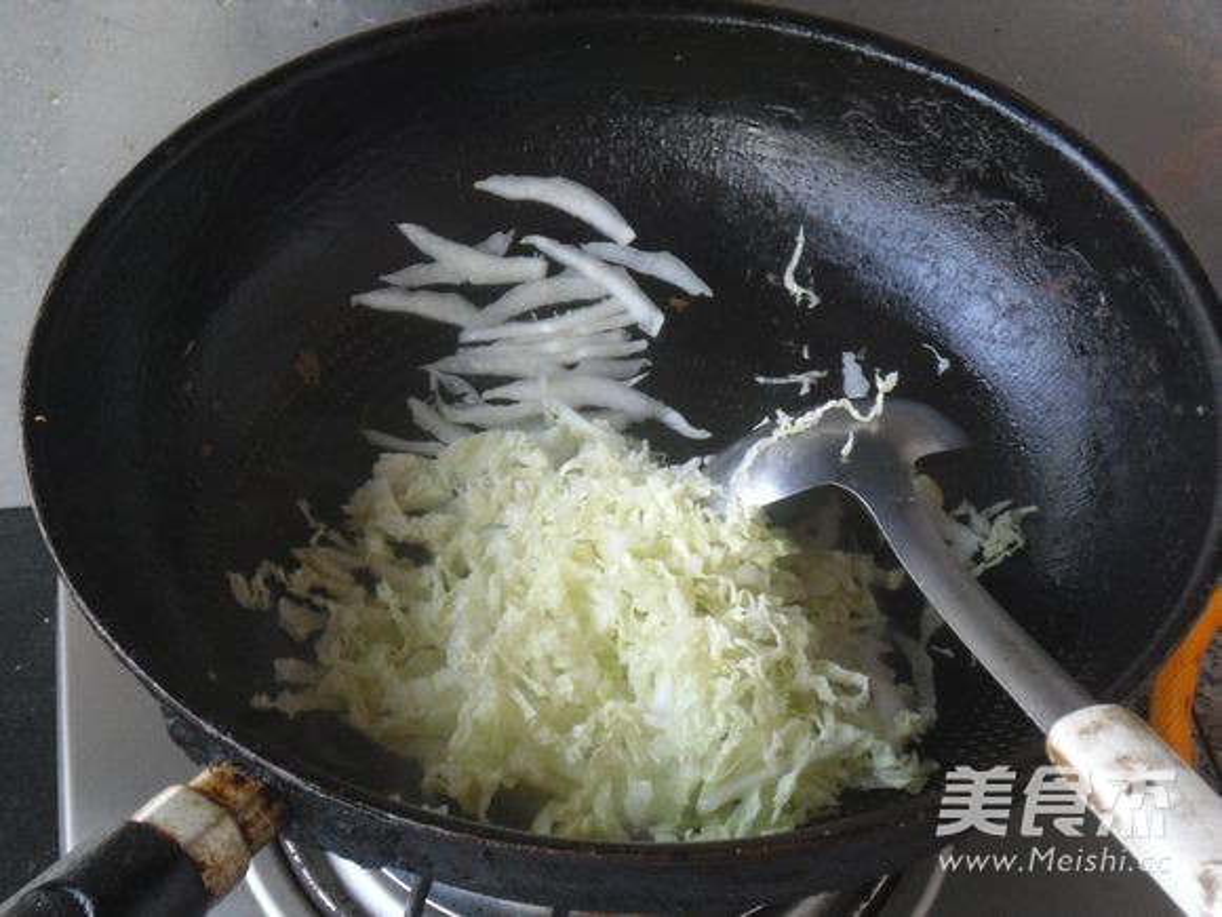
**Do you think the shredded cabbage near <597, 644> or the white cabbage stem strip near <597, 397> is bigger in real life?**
the shredded cabbage

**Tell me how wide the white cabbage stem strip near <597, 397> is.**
0.8 cm

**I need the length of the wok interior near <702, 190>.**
33.0 cm

